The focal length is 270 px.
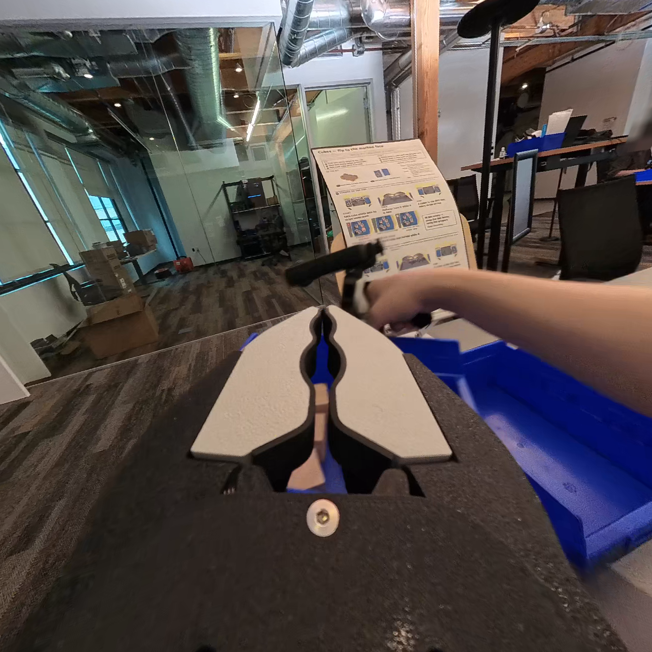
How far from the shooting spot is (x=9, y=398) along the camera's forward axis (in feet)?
7.572

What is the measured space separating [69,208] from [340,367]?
21.762 ft

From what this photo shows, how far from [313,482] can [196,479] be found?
32.4cm

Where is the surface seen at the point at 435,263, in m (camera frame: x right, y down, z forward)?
(0.245, -0.141, 0.612)

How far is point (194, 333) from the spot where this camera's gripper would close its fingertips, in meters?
3.275

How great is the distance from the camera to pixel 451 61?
14.291ft

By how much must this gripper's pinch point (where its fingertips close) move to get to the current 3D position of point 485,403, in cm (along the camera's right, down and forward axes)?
(31.4, 16.1, 39.4)

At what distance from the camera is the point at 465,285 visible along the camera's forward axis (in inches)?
10.09

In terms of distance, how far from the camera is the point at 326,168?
60.2cm

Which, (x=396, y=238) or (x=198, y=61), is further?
(x=198, y=61)

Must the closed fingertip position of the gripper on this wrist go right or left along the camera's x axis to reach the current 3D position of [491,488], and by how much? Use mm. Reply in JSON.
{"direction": "right", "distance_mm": 36}

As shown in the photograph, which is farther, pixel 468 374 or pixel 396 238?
pixel 396 238

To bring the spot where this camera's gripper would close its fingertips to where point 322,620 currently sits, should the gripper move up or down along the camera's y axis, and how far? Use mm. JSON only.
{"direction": "down", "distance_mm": 50}

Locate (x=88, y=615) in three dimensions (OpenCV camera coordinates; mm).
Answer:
(-33, 41, 38)

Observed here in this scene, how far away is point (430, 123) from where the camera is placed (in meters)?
2.729

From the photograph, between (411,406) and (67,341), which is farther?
(67,341)

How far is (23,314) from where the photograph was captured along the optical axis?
3.053m

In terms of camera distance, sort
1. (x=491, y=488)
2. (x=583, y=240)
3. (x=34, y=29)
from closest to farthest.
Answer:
(x=491, y=488)
(x=583, y=240)
(x=34, y=29)

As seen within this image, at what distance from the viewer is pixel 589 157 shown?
2.233 meters

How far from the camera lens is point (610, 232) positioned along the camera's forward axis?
133.2cm

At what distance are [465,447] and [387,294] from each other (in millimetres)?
256

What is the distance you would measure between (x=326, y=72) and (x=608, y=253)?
371.3 cm

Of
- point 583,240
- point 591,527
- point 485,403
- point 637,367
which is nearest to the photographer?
point 637,367

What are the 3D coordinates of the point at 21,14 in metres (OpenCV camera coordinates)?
(-1.892, -1.939, 1.700)

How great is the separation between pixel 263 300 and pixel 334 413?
3.826 meters

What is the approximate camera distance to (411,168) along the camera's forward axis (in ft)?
2.094

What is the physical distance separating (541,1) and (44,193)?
22.671 feet
